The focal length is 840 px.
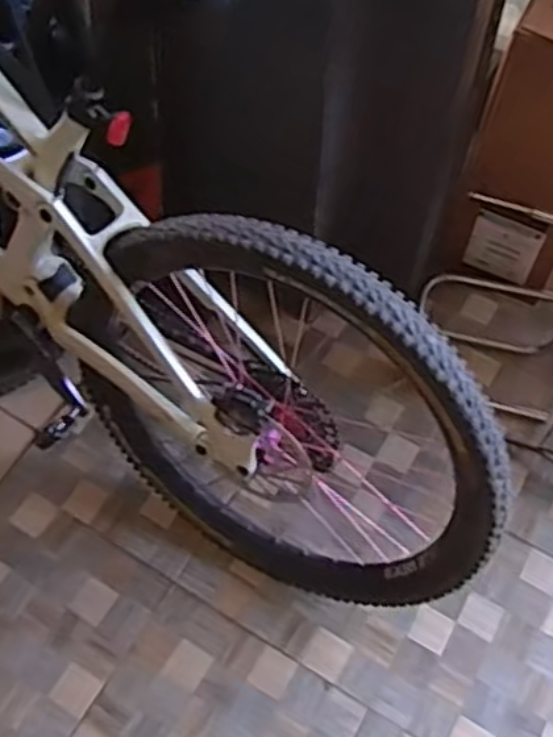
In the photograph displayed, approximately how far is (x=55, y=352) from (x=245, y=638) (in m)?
0.620

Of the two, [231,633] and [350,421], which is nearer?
[231,633]

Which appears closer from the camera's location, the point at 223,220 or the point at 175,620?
the point at 223,220

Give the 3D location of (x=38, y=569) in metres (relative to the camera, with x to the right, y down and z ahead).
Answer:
(-0.419, 0.351, 1.525)

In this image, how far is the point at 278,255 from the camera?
1018 mm

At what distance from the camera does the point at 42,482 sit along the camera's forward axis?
1.621 metres

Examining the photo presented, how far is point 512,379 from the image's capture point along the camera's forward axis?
167.0cm

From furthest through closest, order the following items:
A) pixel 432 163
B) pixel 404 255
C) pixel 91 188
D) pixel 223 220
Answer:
pixel 404 255 > pixel 432 163 > pixel 91 188 > pixel 223 220

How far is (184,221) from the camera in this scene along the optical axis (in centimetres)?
110.2

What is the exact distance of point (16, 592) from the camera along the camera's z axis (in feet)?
4.927

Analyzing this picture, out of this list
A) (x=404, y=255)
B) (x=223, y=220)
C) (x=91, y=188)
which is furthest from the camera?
(x=404, y=255)

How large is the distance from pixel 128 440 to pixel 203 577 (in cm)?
27.7

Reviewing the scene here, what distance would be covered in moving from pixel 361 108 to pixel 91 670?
1025 mm

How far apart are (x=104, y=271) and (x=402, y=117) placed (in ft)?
1.745

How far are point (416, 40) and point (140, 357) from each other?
2.075 feet

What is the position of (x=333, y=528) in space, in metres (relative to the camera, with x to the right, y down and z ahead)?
(0.100, 0.274, 1.475)

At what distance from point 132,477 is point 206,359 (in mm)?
391

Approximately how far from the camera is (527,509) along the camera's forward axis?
5.273 feet

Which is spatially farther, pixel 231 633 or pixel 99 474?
pixel 99 474

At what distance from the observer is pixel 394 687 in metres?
1.424

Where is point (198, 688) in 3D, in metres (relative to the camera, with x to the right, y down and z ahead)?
(-0.128, 0.526, 1.437)

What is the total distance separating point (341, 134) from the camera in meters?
1.342

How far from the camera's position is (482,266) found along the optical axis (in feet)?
6.170
